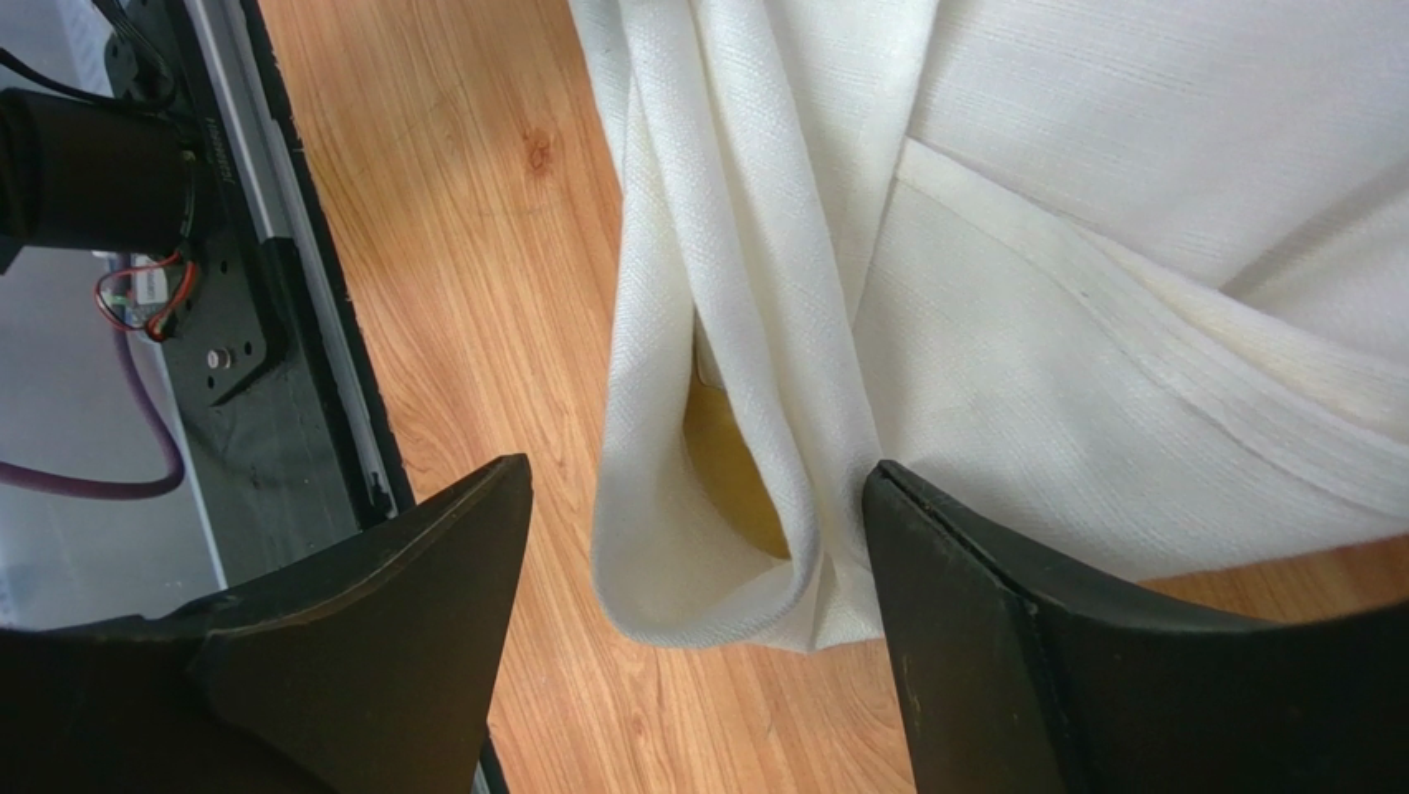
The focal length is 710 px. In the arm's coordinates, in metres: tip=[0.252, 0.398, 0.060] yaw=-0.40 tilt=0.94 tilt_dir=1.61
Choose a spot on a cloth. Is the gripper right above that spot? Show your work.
Cloth: at (1014, 252)
Where the gripper would land: (748, 459)
Error right in the image: about 0.056 m
Error up in the image: about 0.047 m
Image right, in the arm's axes = (cos(yaw), sin(yaw)) = (cos(-0.40), sin(-0.40)) = (0.921, -0.389)
Image up, in the arm's axes = (-sin(yaw), cos(yaw)) = (0.389, 0.921)
Move = error right * image right + error up * image up = 0.056 * (0.921, -0.389) + 0.047 * (0.389, 0.921) = (0.070, 0.022) m
New position = tip + move = (0.252, 0.398) + (0.070, 0.022) = (0.322, 0.420) m
Distance to move = sqrt(0.070^2 + 0.022^2) = 0.073 m
Lined up (within 0.02 m)? 0.073 >= 0.02, so no
